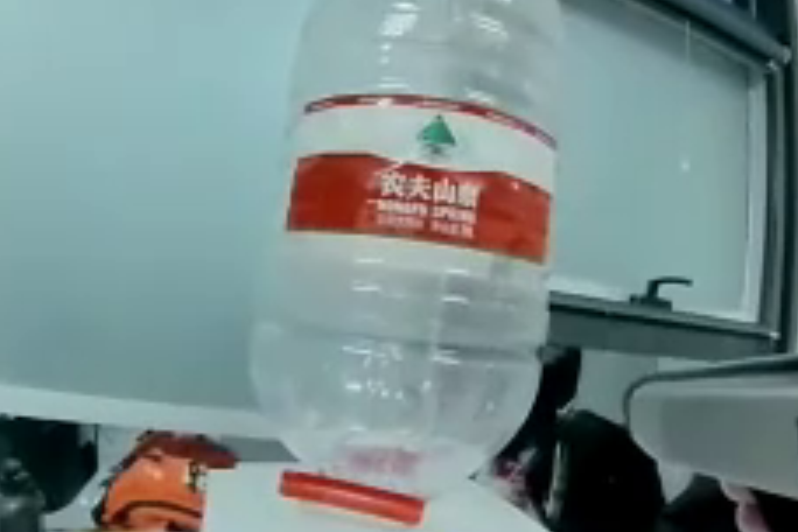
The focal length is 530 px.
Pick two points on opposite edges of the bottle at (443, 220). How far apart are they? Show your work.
Real size ≈ 18.0 cm
Opposite edges: (290, 198), (546, 235)
Apparent size = √((546 - 290)² + (235 - 198)²) = 259 px
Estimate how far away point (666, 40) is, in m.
1.13
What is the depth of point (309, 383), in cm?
35.2
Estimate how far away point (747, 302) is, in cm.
122.2
